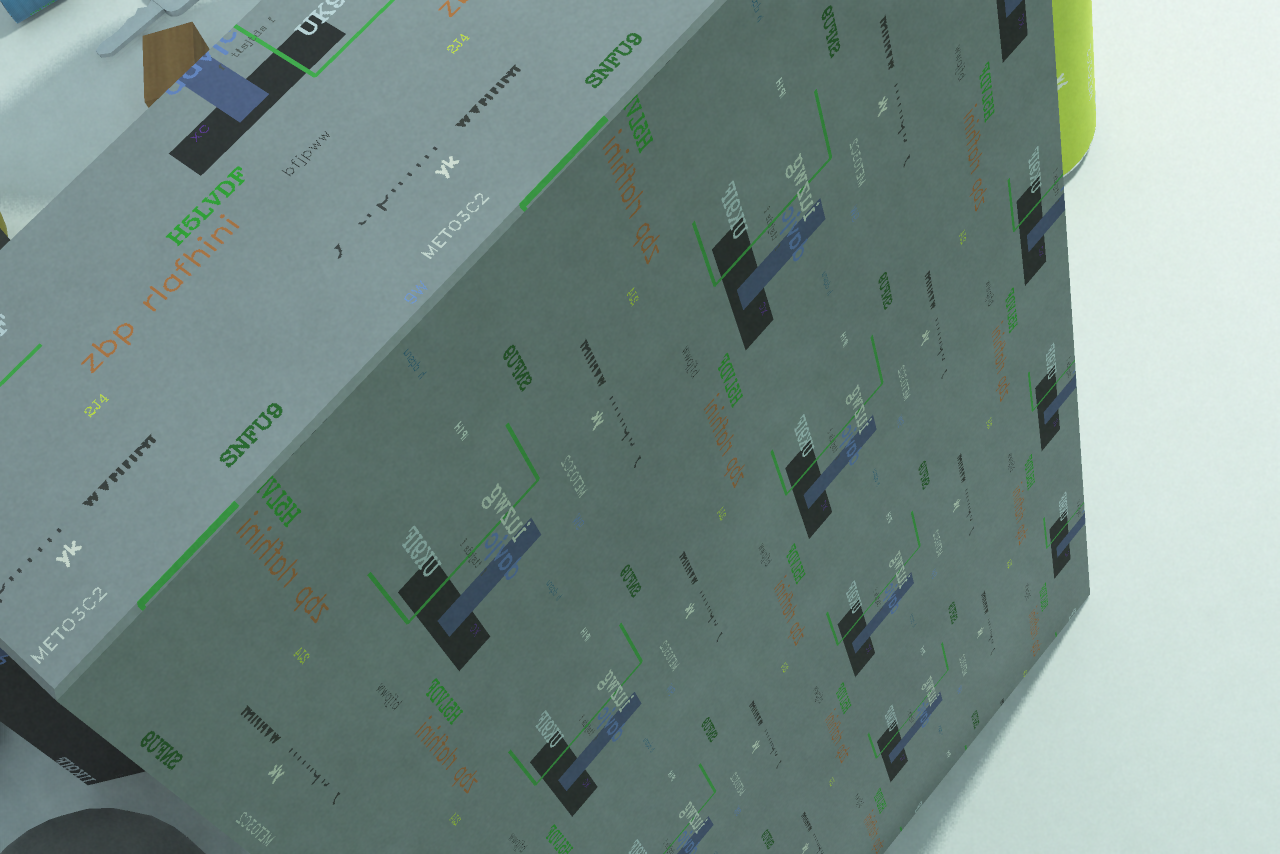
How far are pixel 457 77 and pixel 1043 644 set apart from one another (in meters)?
0.30

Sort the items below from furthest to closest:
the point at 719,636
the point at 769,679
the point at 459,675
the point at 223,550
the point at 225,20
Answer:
the point at 225,20 → the point at 769,679 → the point at 719,636 → the point at 459,675 → the point at 223,550

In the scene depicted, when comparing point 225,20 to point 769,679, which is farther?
point 225,20

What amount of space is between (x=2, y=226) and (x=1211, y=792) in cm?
41.1

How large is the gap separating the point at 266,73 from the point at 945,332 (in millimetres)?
145

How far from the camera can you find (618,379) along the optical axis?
0.28 meters

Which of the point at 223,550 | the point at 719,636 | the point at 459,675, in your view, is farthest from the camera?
the point at 719,636

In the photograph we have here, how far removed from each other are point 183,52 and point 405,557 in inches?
17.67

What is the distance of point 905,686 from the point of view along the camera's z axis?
439mm

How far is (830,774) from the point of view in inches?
16.95

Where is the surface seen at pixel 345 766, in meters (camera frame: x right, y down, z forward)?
(-0.041, 0.047, 0.274)

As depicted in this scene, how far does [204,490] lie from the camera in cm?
22.8

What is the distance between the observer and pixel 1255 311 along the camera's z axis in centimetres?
54.5

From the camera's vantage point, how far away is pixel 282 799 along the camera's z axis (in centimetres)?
26.6

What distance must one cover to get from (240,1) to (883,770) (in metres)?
0.39

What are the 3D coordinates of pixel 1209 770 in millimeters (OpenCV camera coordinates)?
(141, 85, 485)

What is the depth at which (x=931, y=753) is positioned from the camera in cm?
47.9

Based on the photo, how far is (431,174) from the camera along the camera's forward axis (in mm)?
244

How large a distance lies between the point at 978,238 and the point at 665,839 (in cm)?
12.9

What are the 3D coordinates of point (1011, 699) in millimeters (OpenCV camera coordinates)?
(96, 70, 505)

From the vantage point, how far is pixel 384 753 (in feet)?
0.92

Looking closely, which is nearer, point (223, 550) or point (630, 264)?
point (223, 550)
